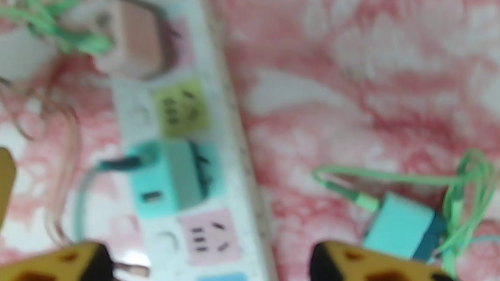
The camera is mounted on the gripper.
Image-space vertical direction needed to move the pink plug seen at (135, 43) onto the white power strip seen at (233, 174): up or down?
Down.

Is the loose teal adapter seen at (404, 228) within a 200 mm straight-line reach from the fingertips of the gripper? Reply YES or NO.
YES.

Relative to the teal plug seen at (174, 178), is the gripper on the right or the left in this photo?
Right.

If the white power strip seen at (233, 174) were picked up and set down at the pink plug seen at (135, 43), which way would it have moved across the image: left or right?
Left.

